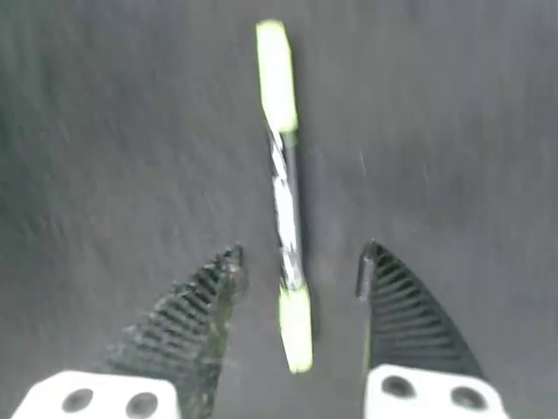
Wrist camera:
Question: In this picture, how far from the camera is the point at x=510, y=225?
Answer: 16.9 cm

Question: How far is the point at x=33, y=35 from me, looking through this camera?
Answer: 14.0 cm

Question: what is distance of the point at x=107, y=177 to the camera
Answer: 16.4 cm

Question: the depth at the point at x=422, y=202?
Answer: 16.5 cm

